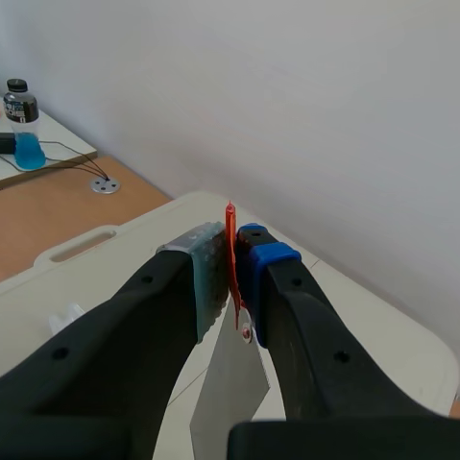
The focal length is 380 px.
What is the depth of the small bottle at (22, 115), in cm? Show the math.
Physical span ≈ 22.3 cm
Endpoints: (16, 79), (32, 169)
Span in the image = √((32 - 16)² + (169 - 79)²) = 91 px
Distance = focal length · physical span / span in the image = 380 · 22.3 / 91 = 93.1 cm
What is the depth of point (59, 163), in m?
1.020
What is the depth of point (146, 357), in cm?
8.1
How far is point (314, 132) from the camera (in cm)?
70.7
